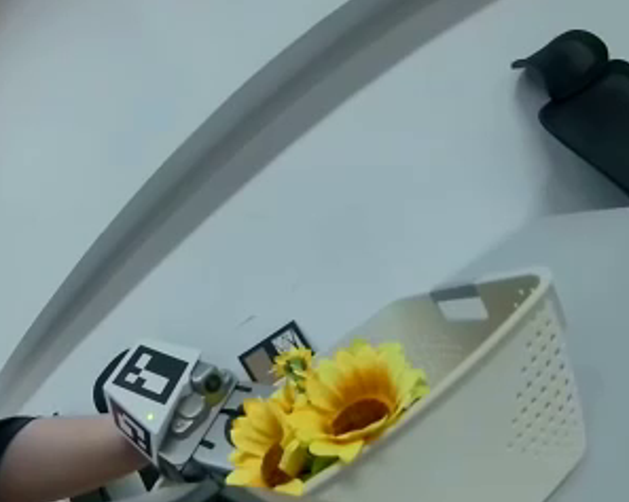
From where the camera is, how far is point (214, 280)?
97.7cm

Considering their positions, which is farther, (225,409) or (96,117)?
(96,117)

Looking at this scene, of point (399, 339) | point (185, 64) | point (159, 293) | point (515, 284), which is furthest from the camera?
point (159, 293)

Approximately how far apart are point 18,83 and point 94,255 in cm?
81.3

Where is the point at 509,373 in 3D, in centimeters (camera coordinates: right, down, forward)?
(11.7, 6.4, 17.2)

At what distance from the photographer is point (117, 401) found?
0.637 ft

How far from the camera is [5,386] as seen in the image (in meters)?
1.04

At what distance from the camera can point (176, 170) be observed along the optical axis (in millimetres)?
904

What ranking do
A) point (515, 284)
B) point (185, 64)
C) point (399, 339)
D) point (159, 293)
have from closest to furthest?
point (515, 284) < point (399, 339) < point (185, 64) < point (159, 293)

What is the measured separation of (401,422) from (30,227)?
1314 millimetres

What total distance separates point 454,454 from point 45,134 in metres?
1.36

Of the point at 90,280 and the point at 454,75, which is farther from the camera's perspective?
the point at 90,280

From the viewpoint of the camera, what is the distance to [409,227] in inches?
36.35

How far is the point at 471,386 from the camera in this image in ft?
0.54

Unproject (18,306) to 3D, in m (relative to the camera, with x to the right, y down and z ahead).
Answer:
(-1.148, 0.154, 0.912)

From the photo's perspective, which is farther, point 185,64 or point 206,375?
point 185,64

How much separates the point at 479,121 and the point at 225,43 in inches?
27.87

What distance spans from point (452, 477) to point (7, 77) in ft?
5.67

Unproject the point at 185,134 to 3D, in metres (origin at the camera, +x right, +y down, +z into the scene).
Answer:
(-0.331, -0.328, 0.828)

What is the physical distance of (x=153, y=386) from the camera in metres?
0.22

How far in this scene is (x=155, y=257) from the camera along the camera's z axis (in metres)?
1.00

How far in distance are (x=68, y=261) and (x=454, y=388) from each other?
1.14 meters

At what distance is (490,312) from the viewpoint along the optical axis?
0.27 meters
